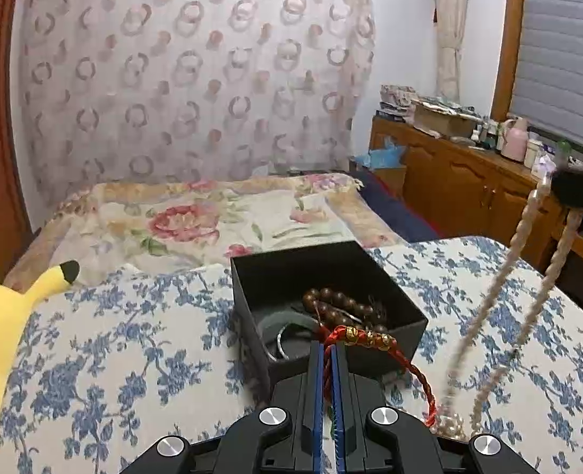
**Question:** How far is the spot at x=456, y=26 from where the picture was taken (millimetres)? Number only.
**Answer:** 1678

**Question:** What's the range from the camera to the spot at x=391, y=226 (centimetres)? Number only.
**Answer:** 115.6

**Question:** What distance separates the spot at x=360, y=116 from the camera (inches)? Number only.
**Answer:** 88.0

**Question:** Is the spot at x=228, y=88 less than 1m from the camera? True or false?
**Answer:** False

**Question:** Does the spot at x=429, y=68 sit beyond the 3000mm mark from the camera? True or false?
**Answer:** False

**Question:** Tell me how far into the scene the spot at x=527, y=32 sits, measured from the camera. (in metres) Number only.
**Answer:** 1.328

